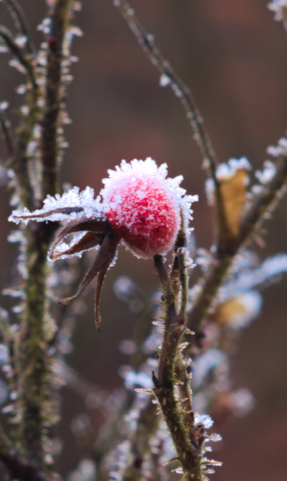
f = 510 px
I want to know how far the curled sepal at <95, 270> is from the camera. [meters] 0.100 meters
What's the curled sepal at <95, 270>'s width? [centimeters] 0.3 centimeters
